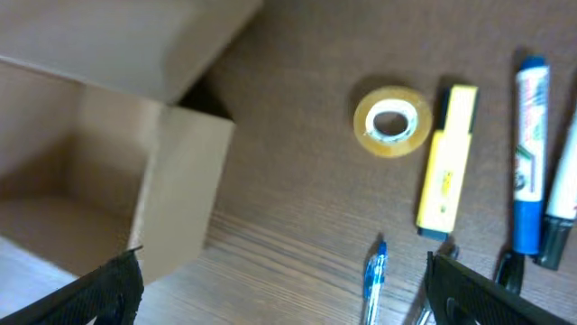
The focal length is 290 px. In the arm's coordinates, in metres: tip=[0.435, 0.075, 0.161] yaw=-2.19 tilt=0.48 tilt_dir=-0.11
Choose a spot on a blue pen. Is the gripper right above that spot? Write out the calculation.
Blue pen: pixel (371, 288)
Spot straight below the gripper: (333, 198)
Offset right in the image ≈ 0.034 m
Offset up in the image ≈ -0.073 m
Image right, in the arm's axes = (cos(yaw), sin(yaw)) = (cos(-2.19), sin(-2.19)) = (-0.580, -0.814)
Image up, in the arm's axes = (-sin(yaw), cos(yaw)) = (0.814, -0.580)
Move = offset right × image right + offset up × image up = 0.034 × (-0.580, -0.814) + (-0.073) × (0.814, -0.580) = (-0.079, 0.015) m
Goal = tip + move = (0.435, 0.075) + (-0.079, 0.015) = (0.356, 0.090) m
Distance to move = √((-0.079)² + 0.015²) = 0.080 m
Lined up (within 0.02 m)? 0.080 ≥ 0.02, so no
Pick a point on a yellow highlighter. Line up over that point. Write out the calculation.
Yellow highlighter: pixel (445, 173)
Spot straight below the gripper: (333, 198)
Offset right in the image ≈ 0.086 m
Offset up in the image ≈ 0.024 m
Image right, in the arm's axes = (cos(yaw), sin(yaw)) = (cos(-2.19), sin(-2.19)) = (-0.580, -0.814)
Image up, in the arm's axes = (-sin(yaw), cos(yaw)) = (0.814, -0.580)
Move = offset right × image right + offset up × image up = 0.086 × (-0.580, -0.814) + 0.024 × (0.814, -0.580) = (-0.030, -0.084) m
Goal = tip + move = (0.435, 0.075) + (-0.030, -0.084) = (0.405, -0.009) m
Distance to move = √((-0.030)² + (-0.084)²) = 0.089 m
Lined up before the move (within 0.02 m)? 0.089 ≥ 0.02, so no
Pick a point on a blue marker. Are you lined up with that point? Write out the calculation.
Blue marker: pixel (530, 154)
Spot straight below the gripper: (333, 198)
Offset right in the image ≈ 0.141 m
Offset up in the image ≈ 0.039 m
Image right, in the arm's axes = (cos(yaw), sin(yaw)) = (cos(-2.19), sin(-2.19)) = (-0.580, -0.814)
Image up, in the arm's axes = (-sin(yaw), cos(yaw)) = (0.814, -0.580)
Move = offset right × image right + offset up × image up = 0.141 × (-0.580, -0.814) + 0.039 × (0.814, -0.580) = (-0.050, -0.137) m
Goal = tip + move = (0.435, 0.075) + (-0.050, -0.137) = (0.385, -0.062) m
Distance to move = √((-0.050)² + (-0.137)²) = 0.146 m
Lined up (within 0.02 m)? 0.146 ≥ 0.02, so no
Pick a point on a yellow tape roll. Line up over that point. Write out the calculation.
Yellow tape roll: pixel (392, 122)
Spot straight below the gripper: (333, 198)
Offset right in the image ≈ 0.048 m
Offset up in the image ≈ 0.066 m
Image right, in the arm's axes = (cos(yaw), sin(yaw)) = (cos(-2.19), sin(-2.19)) = (-0.580, -0.814)
Image up, in the arm's axes = (-sin(yaw), cos(yaw)) = (0.814, -0.580)
Move = offset right × image right + offset up × image up = 0.048 × (-0.580, -0.814) + 0.066 × (0.814, -0.580) = (0.026, -0.077) m
Goal = tip + move = (0.435, 0.075) + (0.026, -0.077) = (0.461, -0.002) m
Distance to move = √(0.026² + (-0.077)²) = 0.081 m
Lined up before the move (within 0.02 m)? 0.081 ≥ 0.02, so no
